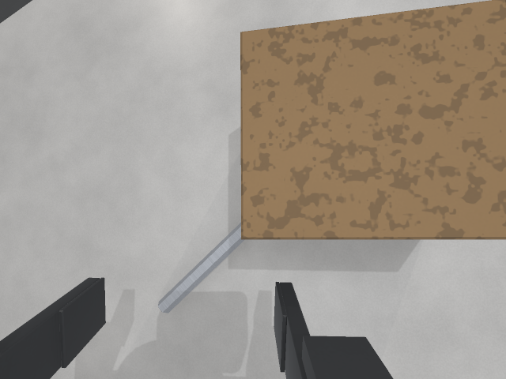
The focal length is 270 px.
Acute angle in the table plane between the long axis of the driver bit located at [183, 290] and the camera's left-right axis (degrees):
43
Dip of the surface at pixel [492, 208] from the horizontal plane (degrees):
0
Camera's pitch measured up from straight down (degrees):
12
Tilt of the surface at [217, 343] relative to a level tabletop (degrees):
0
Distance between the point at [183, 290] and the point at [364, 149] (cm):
12
